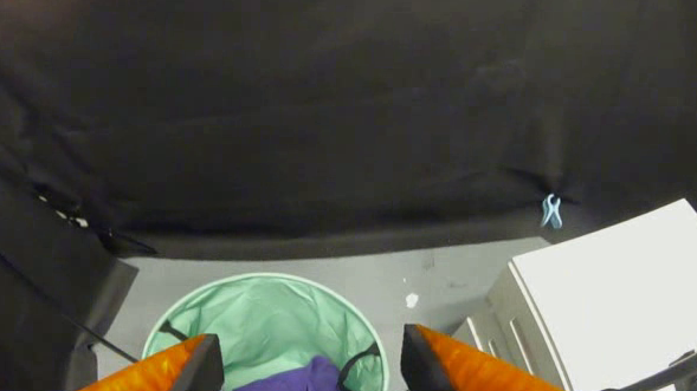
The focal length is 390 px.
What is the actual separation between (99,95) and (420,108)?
706 mm

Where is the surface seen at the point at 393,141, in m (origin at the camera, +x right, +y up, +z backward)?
(0.111, 0.149, -0.910)

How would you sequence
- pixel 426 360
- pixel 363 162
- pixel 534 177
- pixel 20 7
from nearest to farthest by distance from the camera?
1. pixel 426 360
2. pixel 20 7
3. pixel 363 162
4. pixel 534 177

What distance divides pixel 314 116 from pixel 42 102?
0.624m

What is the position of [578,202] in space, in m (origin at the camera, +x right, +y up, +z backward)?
(0.890, -0.040, -1.269)

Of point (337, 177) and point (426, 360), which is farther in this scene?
point (337, 177)

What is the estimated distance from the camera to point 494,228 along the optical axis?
127.3cm

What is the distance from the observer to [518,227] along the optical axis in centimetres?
128.6

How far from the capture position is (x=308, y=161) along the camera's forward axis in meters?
0.916

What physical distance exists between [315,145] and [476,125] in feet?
1.346

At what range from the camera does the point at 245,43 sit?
2.054 ft

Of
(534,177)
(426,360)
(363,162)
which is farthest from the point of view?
(534,177)

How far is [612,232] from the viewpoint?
0.576 metres

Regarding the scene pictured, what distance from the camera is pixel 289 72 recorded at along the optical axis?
2.300 feet

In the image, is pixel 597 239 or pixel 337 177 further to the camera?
pixel 337 177

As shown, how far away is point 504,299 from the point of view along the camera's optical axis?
0.595 m

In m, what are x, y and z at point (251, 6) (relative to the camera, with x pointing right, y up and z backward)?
(-0.160, 0.374, -0.567)

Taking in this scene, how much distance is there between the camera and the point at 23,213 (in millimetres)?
690

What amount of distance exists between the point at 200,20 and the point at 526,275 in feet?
2.398

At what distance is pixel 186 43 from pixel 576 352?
0.870m

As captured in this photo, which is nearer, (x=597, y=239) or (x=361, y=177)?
(x=597, y=239)

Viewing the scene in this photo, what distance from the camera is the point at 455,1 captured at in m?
0.628

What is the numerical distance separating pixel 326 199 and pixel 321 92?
390 mm
